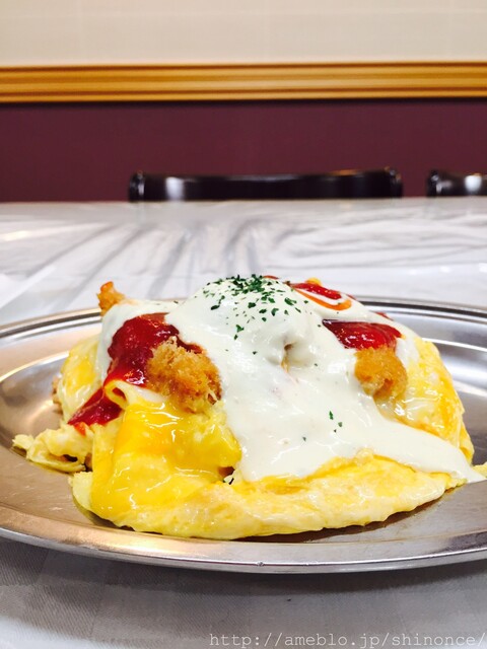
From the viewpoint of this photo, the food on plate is 0.488 m away.
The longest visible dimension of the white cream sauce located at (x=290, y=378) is 0.187 m.
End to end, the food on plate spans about 0.204 m.
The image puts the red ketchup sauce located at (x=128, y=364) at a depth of 0.515 m.
